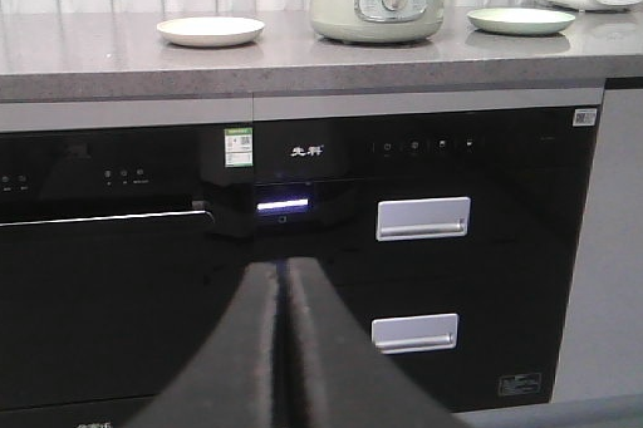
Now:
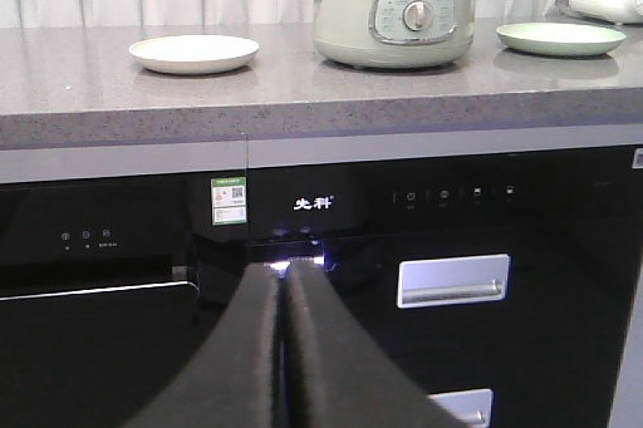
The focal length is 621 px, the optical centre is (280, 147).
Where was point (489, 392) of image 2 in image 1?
[455, 316]
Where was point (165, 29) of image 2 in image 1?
[183, 14]
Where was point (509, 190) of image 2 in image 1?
[468, 142]
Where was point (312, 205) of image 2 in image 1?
[306, 152]
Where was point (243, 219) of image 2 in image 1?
[249, 162]
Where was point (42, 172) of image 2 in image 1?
[90, 120]
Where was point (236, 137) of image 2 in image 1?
[244, 94]
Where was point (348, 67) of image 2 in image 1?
[339, 42]
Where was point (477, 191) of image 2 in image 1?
[442, 143]
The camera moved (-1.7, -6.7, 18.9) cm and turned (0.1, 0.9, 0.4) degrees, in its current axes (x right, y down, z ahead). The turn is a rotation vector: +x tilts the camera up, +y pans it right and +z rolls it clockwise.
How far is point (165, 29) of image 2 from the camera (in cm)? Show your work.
Match in image 1: (183, 14)
Lens distortion: small
With the camera's turn undone = (183, 14) rotated by (-0.1, -0.9, -0.4) degrees = (172, 16)
Disparity in y = 16 - 29 = -13 px
Pixels from centre = 16 - 147 = -131 px
Depth = (focal length · move down - pixels from centre · move ahead) / disparity = (621 · (-6.7) - (-131) · 18.9) / (-13) = (-4160.7 - (-2475.9)) / (-13) = -1684.8 / (-13) = 129.6 cm
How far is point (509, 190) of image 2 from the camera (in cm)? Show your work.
Match in image 1: (468, 142)
Lens distortion: small
With the camera's turn undone = (468, 142) rotated by (-0.1, -0.9, -0.4) degrees = (457, 142)
Disparity in x = 457 - 509 = -52 px
Pixels from centre = 457 - 280 = 177 px
Depth = (focal length · move right - pixels from centre · move ahead) / disparity = (621 · (-1.7) - 177 · 18.9) / (-52) = (-1055.7 - 3345.3) / (-52) = -4401 / (-52) = 84.6 cm
